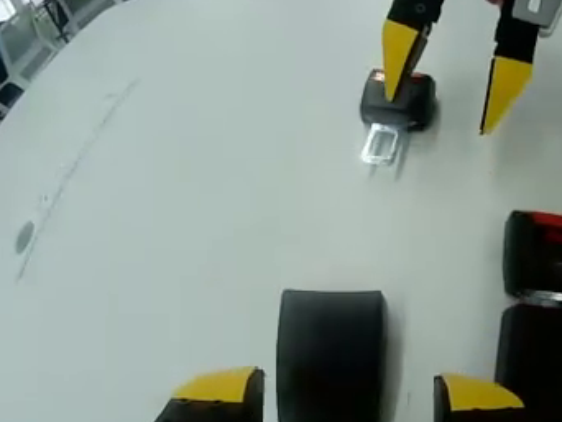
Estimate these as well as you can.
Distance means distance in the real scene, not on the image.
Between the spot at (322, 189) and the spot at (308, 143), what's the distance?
approximately 0.044 m
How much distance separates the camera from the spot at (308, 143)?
approximately 0.247 m
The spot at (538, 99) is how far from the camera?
approximately 0.207 m
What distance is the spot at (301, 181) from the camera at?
approximately 0.230 m
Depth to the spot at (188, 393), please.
approximately 0.090 m
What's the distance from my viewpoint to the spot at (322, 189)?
approximately 0.221 m
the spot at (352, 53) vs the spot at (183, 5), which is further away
the spot at (183, 5)
